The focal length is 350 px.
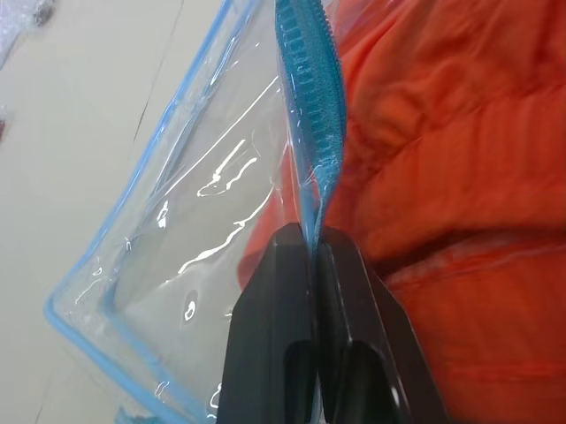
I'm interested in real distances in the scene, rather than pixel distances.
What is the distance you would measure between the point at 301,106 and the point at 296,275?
0.157 ft

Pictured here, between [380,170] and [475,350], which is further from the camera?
[380,170]

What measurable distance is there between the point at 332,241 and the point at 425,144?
4.2 cm

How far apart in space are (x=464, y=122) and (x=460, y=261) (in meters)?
0.037

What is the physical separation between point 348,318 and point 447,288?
0.033 m

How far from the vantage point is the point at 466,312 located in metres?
0.076

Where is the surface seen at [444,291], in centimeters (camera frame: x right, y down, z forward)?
(3.7, 1.8, 8.0)

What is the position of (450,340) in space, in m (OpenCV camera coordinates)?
(0.037, 0.028, 0.076)

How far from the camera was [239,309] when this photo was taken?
0.218 ft

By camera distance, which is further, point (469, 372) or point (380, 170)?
point (380, 170)

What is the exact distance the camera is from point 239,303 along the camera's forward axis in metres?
0.068

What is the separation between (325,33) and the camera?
0.092 metres

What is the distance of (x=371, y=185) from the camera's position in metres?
0.103

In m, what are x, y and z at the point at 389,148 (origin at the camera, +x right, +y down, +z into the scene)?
(0.032, -0.019, 0.103)

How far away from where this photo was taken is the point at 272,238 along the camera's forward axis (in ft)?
0.259

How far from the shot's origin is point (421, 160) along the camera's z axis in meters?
0.094

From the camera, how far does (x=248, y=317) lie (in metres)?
0.063

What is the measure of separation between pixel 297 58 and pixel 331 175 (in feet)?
0.107

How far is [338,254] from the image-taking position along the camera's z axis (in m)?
0.073
